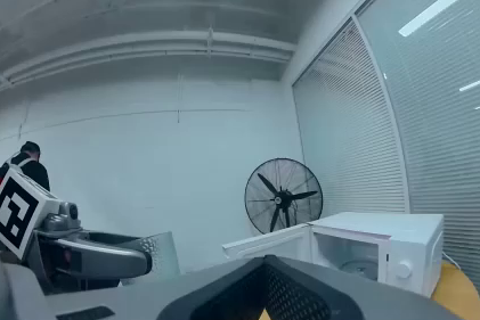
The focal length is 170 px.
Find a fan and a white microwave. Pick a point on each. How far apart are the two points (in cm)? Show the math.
Fan: at (282, 190), depth ≈ 159.5 cm
White microwave: at (391, 248), depth ≈ 35.2 cm
Difference across the image ≈ 15.5 cm
Depth difference = 159.5 − 35.2 = 124.3 cm
Total distance = √(difference across the image² + depth difference²) = √(15.5² + 124.3²) = 125.3 cm
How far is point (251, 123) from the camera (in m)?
1.970
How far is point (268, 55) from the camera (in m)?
1.784
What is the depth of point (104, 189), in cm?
141.4
